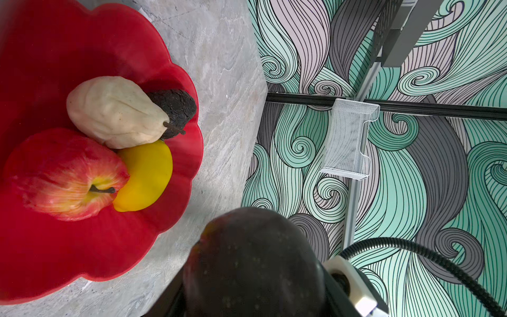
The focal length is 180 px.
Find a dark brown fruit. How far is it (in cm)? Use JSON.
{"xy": [252, 271], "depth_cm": 5.8}
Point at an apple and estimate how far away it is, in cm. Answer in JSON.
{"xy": [66, 175], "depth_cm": 12.8}
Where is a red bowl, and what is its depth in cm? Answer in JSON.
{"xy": [66, 44], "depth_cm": 14.6}
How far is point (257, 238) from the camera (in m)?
0.065
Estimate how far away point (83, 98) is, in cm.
15.0
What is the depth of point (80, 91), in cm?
15.1
